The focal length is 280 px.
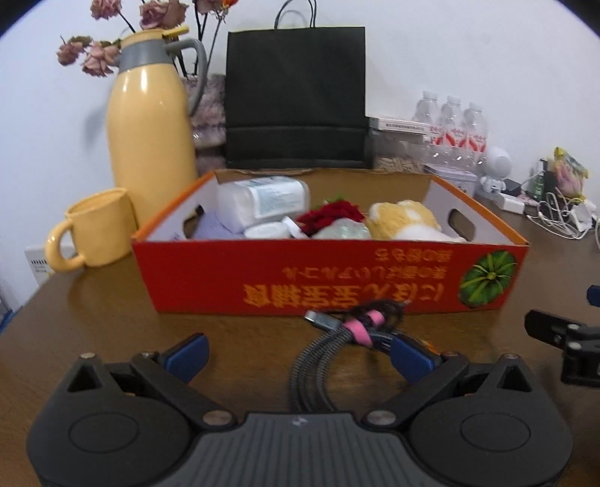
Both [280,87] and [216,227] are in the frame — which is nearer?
[216,227]

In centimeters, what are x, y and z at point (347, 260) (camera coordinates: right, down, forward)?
(3.1, -0.7, 18.6)

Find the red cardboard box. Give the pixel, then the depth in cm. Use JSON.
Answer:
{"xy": [263, 274], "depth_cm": 19.3}

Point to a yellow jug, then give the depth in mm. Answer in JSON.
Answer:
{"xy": [150, 131], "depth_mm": 306}

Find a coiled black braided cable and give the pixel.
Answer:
[338, 337]

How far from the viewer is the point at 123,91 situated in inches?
10.58

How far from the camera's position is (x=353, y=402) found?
15.4 cm

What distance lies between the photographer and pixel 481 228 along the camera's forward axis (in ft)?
0.823

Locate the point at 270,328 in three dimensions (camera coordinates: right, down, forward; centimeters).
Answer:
(-2.3, 4.4, 20.9)

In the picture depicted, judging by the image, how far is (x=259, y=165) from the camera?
1.604 ft

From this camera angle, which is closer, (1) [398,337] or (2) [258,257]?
(1) [398,337]

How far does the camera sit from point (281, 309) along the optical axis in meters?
0.213

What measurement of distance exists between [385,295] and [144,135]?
0.358m

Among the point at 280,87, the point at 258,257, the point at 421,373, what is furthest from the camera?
the point at 280,87

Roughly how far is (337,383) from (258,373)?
52 millimetres

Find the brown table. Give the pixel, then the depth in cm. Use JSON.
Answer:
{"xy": [113, 318], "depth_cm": 21.3}

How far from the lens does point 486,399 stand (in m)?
0.058

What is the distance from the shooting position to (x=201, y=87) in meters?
0.311

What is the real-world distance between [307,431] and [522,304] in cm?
28.6

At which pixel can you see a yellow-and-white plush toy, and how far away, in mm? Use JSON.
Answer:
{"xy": [401, 221], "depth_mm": 253}

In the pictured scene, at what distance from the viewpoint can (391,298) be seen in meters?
0.206

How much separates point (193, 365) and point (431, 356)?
10.6 centimetres

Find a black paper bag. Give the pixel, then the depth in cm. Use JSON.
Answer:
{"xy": [296, 97], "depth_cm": 42.5}
